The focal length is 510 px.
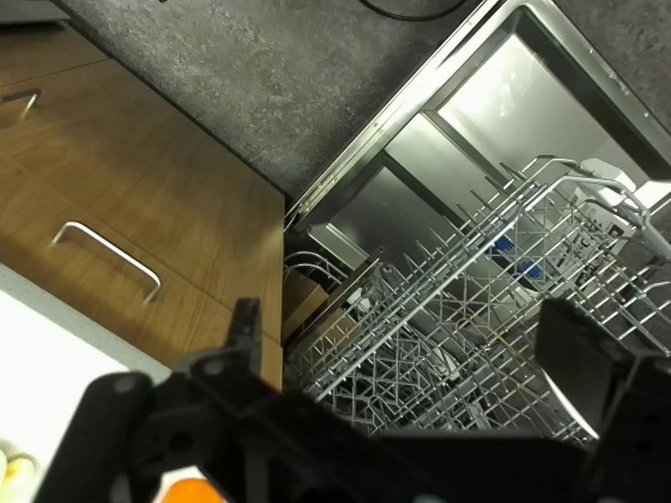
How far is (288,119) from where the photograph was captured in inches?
48.70

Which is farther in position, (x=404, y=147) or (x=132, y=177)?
(x=404, y=147)

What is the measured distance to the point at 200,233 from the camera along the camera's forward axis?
28.45 inches

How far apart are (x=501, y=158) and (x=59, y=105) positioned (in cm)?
82.2

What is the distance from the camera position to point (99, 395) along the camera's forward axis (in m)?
0.10

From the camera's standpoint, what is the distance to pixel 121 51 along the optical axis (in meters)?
1.15

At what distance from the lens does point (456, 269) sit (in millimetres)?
563

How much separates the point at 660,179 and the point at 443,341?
2.221 feet

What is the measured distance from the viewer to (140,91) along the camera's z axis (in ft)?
3.37

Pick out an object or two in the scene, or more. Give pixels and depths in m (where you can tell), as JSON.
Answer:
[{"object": "plate", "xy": [569, 404]}, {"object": "dishwasher door", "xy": [516, 104], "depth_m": 1.032}]

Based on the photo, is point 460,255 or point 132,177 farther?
point 132,177

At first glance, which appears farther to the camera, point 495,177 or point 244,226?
point 495,177

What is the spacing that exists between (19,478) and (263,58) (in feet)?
3.27

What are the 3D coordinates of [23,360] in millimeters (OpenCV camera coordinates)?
(-251, 88, 395)

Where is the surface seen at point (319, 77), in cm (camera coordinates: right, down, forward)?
(-4.0, -40.9, 120.3)

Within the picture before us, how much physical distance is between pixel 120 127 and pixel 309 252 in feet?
1.46

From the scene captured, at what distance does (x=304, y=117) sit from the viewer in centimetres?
123.8

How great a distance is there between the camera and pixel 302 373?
706 mm
